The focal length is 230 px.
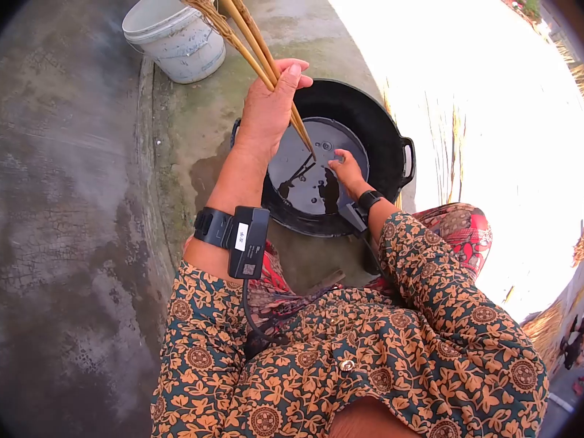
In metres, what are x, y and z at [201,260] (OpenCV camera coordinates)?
(-0.094, 0.043, 0.217)

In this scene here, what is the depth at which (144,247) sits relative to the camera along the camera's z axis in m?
0.636

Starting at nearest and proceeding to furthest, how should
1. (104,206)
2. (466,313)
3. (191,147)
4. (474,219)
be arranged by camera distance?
(466,313) < (474,219) < (104,206) < (191,147)

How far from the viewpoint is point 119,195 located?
540 mm

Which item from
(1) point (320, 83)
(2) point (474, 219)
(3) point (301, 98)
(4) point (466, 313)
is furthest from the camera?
(3) point (301, 98)

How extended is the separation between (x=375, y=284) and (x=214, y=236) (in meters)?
0.315

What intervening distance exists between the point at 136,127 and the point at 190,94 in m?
0.248

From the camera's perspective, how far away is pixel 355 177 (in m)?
0.462

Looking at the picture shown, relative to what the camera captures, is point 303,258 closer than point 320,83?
No

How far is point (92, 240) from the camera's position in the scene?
398mm

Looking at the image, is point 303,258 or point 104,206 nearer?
point 104,206

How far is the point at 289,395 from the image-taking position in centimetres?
15.9

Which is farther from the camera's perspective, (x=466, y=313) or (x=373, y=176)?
(x=373, y=176)

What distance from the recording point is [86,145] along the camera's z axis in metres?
0.399

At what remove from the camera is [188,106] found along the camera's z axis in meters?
0.727

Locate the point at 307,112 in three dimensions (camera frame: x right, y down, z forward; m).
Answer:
(0.053, -0.359, 0.696)

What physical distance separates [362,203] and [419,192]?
17.76 inches

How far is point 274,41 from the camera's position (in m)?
0.712

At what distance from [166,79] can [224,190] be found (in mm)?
865

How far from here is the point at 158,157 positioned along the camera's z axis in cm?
70.5

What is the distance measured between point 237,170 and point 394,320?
243mm

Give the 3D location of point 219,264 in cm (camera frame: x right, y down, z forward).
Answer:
(-7.5, 4.7, 22.1)

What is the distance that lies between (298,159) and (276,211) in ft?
3.194
